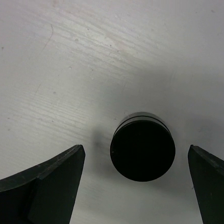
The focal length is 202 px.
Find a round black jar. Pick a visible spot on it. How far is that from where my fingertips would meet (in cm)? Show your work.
Where the fingertips would meet: pixel (134, 149), depth ≈ 14.9 cm
Round black jar: pixel (143, 153), depth ≈ 14.5 cm
Ahead = object depth − fingertip depth = 14.5 − 14.9 = -0.4 cm
Right of the fingertips ≈ 0.6 cm
Down from the fingertips ≈ 0.2 cm
Total distance = √(ahead² + right² + down²) = √((-0.4)² + 0.6² + 0.2²) = 0.7 cm
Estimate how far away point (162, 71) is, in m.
0.155
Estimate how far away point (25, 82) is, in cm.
15.8
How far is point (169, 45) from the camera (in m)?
0.151
